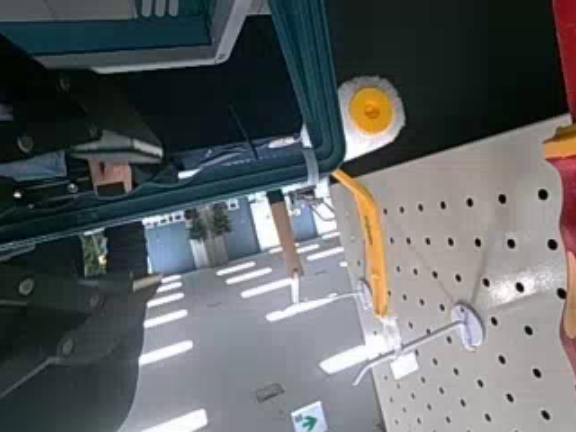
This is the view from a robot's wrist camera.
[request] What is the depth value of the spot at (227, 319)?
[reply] 337.4 cm.
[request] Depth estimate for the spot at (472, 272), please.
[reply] 27.3 cm.
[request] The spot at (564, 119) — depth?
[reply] 18.5 cm.
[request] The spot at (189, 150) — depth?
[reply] 149.3 cm.
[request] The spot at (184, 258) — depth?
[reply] 383.2 cm.
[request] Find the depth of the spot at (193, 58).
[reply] 29.7 cm.
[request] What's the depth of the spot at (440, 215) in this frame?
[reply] 29.4 cm.
